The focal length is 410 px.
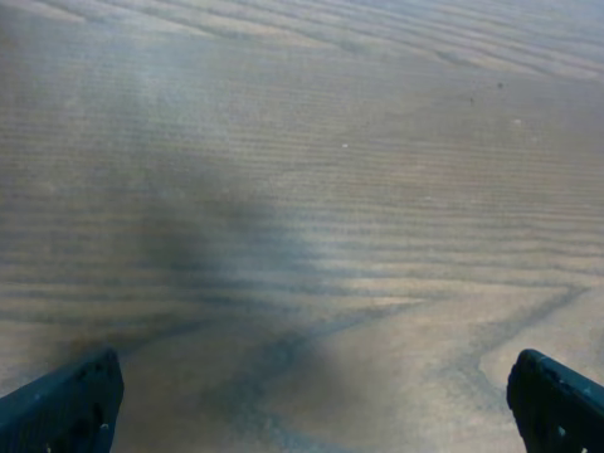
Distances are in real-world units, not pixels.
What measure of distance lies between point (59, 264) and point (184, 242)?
5.3 centimetres

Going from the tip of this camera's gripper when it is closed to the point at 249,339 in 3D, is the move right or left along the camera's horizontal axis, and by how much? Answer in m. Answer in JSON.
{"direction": "left", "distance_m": 0.025}

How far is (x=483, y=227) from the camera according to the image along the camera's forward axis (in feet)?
0.802

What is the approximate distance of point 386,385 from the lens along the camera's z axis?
18.8 cm

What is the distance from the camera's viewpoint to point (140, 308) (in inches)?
7.00

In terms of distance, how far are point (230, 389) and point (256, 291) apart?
0.146 ft

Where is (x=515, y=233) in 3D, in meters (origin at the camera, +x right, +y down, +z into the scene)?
(0.132, 0.004, 0.248)

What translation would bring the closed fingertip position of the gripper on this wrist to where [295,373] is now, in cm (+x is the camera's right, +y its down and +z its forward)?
(-0.4, 3.1, 8.6)

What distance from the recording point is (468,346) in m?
0.207

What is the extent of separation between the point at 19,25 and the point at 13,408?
0.785ft

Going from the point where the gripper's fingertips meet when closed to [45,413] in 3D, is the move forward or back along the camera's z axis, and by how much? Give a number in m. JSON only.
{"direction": "back", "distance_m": 0.020}

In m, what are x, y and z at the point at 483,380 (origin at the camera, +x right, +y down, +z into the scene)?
(0.091, 0.077, 0.201)

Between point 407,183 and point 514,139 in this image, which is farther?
point 514,139

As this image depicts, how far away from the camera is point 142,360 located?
0.556ft

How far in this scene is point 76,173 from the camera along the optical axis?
198 millimetres

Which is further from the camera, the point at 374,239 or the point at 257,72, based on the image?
the point at 257,72

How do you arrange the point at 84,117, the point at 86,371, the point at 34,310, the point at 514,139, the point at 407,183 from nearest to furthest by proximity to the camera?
the point at 86,371 < the point at 34,310 < the point at 84,117 < the point at 407,183 < the point at 514,139

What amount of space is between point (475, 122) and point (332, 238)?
0.149m

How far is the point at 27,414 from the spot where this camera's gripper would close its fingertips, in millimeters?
55

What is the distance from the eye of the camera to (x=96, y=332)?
0.170 m

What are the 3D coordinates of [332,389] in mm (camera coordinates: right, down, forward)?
(14, 73, 182)

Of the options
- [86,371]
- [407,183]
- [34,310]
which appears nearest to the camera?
[86,371]

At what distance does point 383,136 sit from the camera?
25.7cm

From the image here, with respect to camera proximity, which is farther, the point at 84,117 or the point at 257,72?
the point at 257,72

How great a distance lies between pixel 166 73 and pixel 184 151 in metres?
0.055

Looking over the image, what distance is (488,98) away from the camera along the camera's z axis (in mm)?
300

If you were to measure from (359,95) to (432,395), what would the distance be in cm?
18.6
